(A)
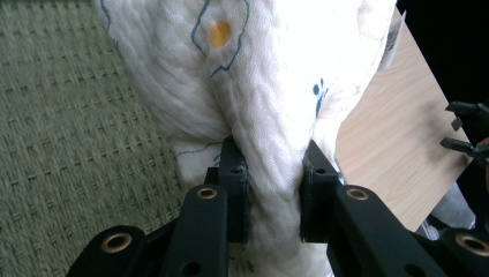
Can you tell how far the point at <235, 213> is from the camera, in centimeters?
roughly 8.0 cm
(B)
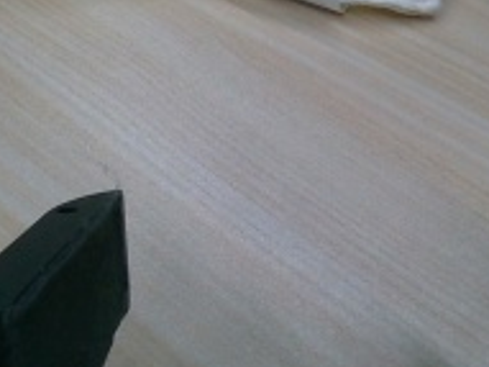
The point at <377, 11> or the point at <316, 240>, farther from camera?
the point at <377, 11>
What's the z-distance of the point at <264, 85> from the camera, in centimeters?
roughly 15.7 cm
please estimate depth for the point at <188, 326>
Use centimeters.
roughly 12.1 cm
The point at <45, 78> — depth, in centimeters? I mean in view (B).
roughly 15.5 cm
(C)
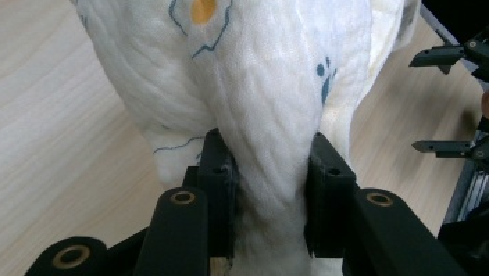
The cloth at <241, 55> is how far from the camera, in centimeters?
roughly 7.6 cm
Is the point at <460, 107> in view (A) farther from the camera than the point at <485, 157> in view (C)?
yes
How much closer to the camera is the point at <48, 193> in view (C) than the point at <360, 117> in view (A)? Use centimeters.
23.0 cm
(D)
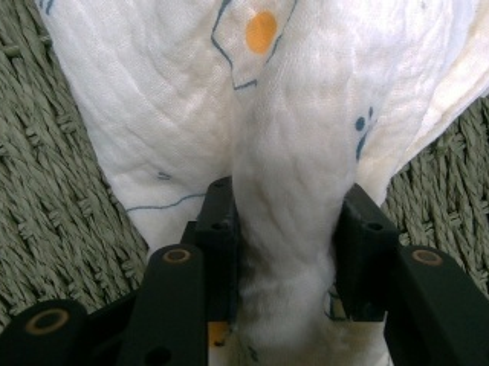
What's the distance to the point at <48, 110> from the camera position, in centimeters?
roughly 10.3 cm
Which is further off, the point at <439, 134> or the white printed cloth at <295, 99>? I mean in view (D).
the point at <439, 134>
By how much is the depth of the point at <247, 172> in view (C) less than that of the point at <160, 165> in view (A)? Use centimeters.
15.7 cm
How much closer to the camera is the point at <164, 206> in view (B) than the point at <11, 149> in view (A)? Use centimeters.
5.9 cm
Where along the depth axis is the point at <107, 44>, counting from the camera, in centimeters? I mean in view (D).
roughly 8.3 cm
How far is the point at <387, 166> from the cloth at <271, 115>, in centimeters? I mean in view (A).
roughly 40.2 cm
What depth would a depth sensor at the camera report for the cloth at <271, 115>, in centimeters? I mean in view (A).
roughly 8.0 cm
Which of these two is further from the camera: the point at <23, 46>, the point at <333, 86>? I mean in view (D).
the point at <23, 46>
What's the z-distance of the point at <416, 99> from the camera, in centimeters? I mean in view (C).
roughly 33.5 cm
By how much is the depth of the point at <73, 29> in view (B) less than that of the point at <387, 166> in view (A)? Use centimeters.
24.4 cm
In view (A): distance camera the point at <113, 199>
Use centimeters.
roughly 21.6 cm
